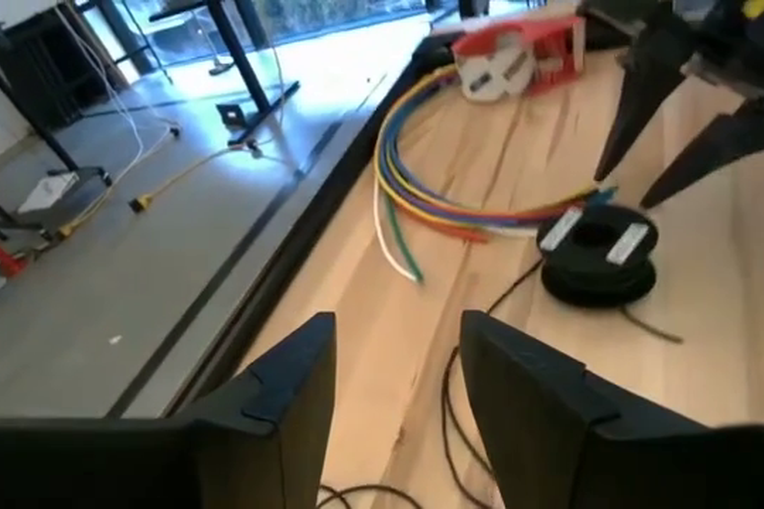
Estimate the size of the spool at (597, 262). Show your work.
True span ≈ 6.7 cm
Opposite edges: (597, 204), (597, 306)
Span in pixels = 306 - 204 = 102 px
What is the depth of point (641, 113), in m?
0.271
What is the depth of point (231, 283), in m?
1.836
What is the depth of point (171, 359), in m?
1.621
